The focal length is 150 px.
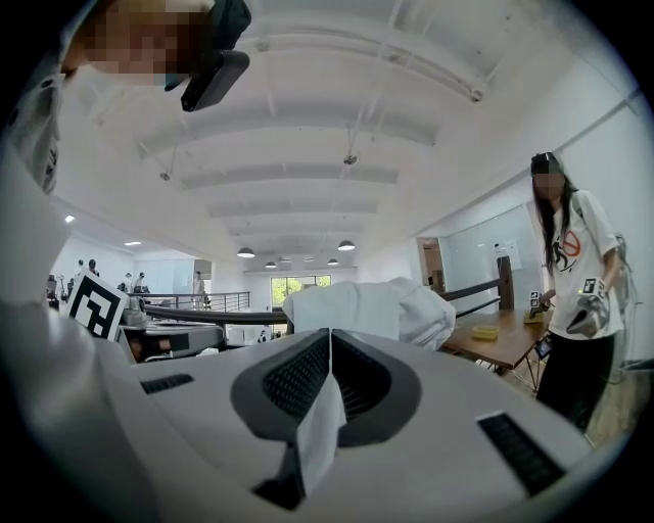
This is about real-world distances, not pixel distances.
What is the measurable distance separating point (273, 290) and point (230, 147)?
6206 millimetres

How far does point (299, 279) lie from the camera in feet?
24.191

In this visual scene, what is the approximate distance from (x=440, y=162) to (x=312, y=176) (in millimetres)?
2742

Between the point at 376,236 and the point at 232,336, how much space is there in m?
8.855

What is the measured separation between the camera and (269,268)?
7.152 meters

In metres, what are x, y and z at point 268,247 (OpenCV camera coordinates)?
(-2.850, -0.428, 6.734)

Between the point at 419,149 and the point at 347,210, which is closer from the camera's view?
the point at 419,149

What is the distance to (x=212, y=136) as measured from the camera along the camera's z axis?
180.8 centimetres

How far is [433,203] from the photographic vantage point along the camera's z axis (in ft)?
8.917

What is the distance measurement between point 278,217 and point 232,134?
125.91 inches

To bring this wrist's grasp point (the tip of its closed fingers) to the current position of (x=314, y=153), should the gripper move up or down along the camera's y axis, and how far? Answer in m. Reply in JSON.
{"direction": "up", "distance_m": 2.209}

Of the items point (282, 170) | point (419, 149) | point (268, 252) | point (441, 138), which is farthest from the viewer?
point (268, 252)

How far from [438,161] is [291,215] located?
171.26 inches

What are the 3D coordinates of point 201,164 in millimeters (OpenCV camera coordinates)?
(-2886, -2064, 2545)

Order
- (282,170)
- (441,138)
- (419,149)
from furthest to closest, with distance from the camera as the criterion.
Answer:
(282,170)
(419,149)
(441,138)

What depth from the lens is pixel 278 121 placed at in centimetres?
190.0

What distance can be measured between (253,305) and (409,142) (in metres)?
8.280

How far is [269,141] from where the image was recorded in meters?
2.419

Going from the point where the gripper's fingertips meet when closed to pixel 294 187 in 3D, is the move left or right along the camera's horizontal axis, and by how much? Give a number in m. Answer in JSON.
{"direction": "left", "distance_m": 0.959}

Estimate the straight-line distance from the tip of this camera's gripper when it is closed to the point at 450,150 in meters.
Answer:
3.390

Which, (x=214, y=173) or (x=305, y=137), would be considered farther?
(x=214, y=173)

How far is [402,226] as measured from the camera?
3968mm

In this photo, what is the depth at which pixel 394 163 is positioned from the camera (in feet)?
10.387

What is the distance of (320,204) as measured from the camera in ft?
15.728

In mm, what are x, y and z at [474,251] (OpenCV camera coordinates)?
(4012, -147, 3387)

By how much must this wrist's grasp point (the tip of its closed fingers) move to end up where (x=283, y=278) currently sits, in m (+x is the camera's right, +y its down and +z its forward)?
(-2.284, 0.981, 7.156)

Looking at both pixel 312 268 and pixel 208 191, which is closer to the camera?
pixel 208 191
